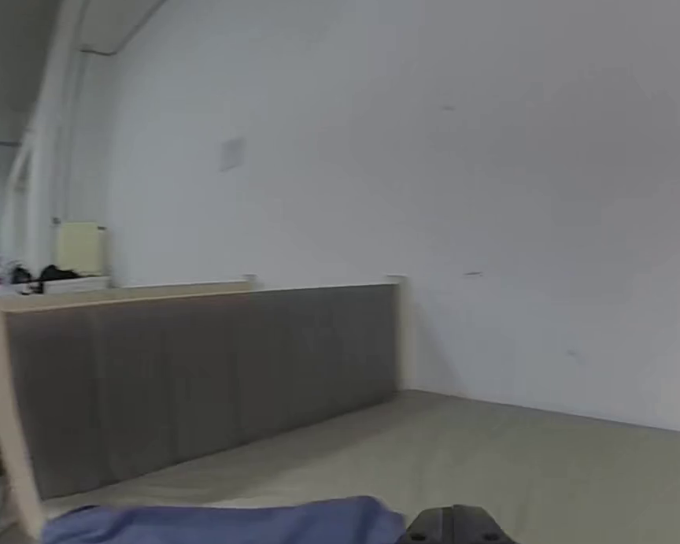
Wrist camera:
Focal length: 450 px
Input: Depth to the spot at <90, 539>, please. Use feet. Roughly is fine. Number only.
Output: 2
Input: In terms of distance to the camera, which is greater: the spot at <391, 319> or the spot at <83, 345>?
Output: spot at <391, 319>
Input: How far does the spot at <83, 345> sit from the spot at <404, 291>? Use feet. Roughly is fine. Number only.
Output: 3
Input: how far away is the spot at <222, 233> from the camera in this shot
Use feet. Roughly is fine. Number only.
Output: 8
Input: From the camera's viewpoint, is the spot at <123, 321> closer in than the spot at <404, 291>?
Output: yes
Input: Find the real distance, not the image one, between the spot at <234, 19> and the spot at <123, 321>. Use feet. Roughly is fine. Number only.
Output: 7
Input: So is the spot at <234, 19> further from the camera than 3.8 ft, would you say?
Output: yes
